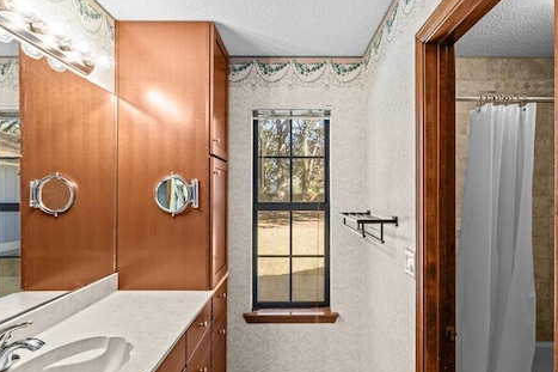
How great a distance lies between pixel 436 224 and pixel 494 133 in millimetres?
991

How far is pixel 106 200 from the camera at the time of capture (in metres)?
2.19

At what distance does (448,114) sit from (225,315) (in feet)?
6.57

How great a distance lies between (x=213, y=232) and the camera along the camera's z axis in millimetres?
2323

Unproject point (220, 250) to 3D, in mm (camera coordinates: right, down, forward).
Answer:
(-385, 428, 2541)

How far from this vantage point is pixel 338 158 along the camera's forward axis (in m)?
2.79

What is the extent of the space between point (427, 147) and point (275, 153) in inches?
61.2

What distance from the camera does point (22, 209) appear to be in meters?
1.53

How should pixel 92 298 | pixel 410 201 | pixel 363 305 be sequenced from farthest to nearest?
pixel 363 305, pixel 92 298, pixel 410 201

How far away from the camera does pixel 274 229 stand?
9.50 feet

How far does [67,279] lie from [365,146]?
1988mm

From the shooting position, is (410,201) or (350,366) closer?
(410,201)

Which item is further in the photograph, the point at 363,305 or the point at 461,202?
the point at 363,305

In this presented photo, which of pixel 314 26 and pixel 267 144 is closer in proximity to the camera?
pixel 314 26

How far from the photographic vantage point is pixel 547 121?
2.54 m

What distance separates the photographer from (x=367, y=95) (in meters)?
2.62

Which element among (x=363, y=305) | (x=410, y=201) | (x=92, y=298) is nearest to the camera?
(x=410, y=201)

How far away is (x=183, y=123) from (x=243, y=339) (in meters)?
1.58

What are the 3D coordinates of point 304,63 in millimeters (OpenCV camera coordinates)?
(185, -884, 2801)

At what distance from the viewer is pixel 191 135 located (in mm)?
2283

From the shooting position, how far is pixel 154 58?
2309mm

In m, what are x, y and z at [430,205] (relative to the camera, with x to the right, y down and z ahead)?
(0.59, 0.07, 1.47)

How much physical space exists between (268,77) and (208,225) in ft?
3.92
